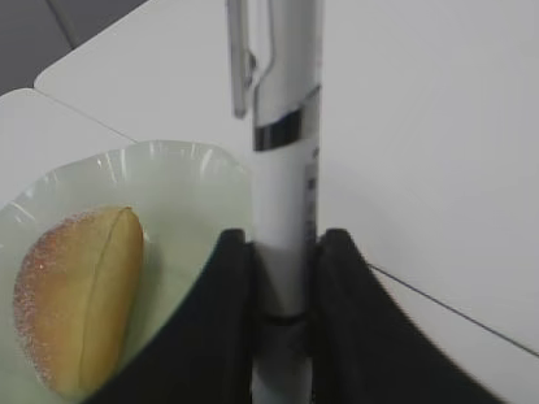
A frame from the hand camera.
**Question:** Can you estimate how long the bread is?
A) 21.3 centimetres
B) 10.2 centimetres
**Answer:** B)

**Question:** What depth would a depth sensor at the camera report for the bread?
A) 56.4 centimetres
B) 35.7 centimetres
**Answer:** B)

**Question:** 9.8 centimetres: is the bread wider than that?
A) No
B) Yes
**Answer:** A)

